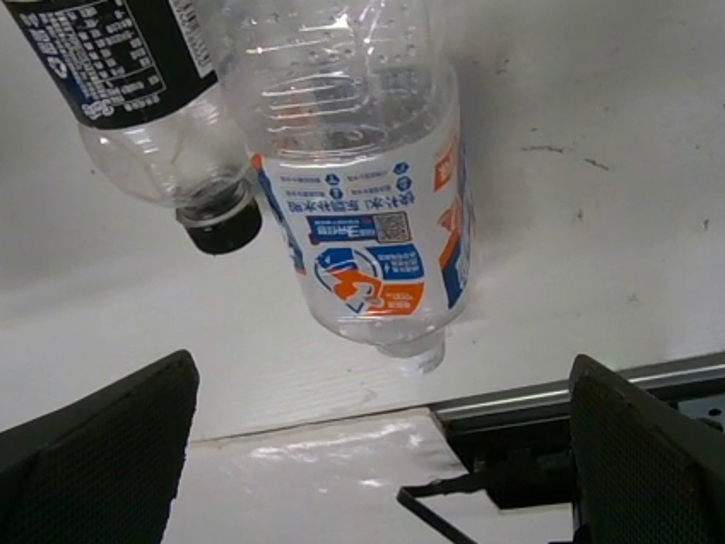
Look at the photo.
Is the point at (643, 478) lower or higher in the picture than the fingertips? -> The point at (643, 478) is lower in the picture.
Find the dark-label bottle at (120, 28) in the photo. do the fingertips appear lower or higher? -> The fingertips are lower in the photo.
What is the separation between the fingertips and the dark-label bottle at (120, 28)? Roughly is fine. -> 12cm from the fingertips.
